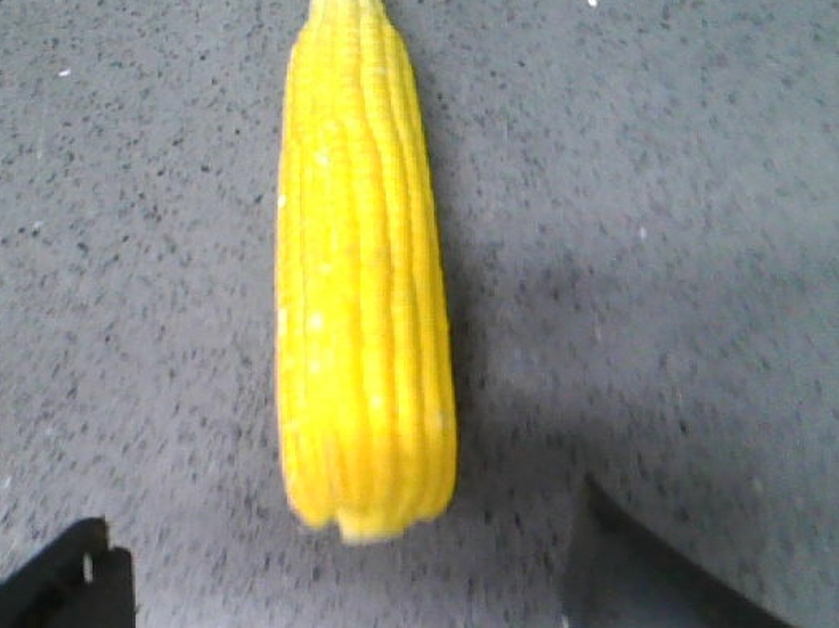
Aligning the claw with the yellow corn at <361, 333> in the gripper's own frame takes 0.5 centimetres to the right and 0.0 centimetres up.
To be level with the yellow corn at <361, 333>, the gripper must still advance 10.7 centimetres.
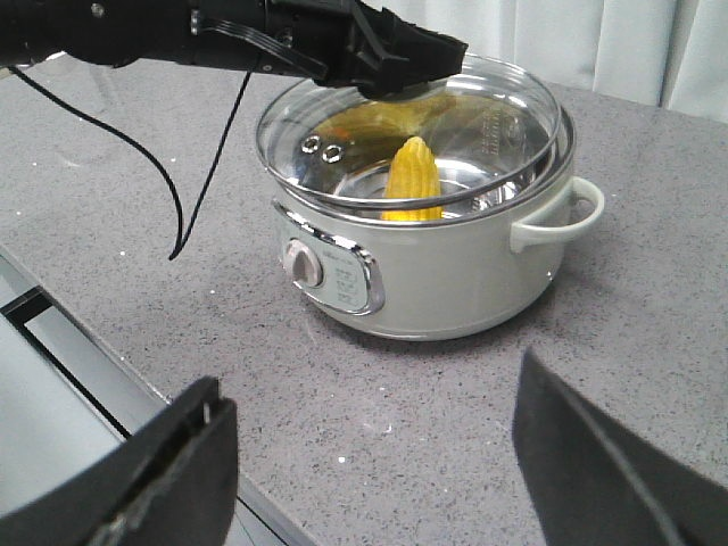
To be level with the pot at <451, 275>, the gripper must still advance 25.7 centimetres.
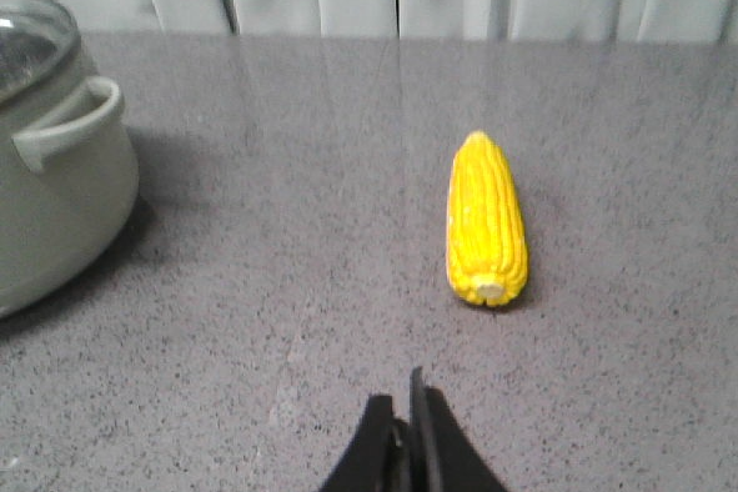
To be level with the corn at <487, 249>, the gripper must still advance 26.2 centimetres.
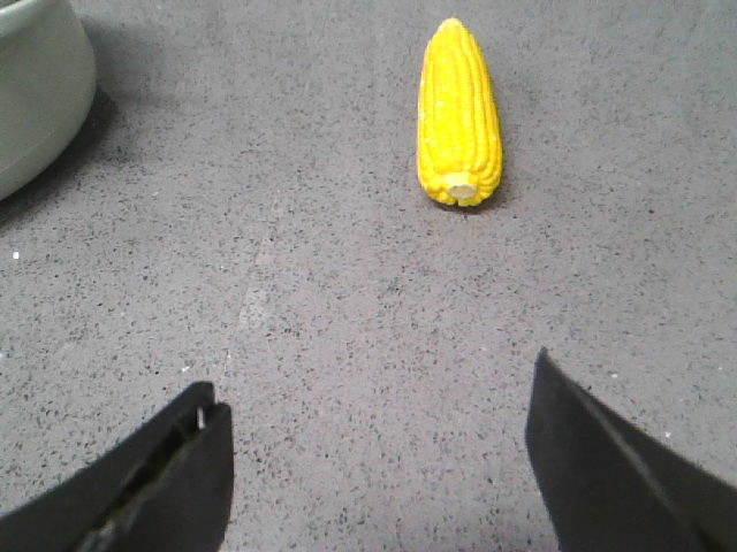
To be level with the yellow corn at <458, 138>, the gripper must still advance 24.4 centimetres.
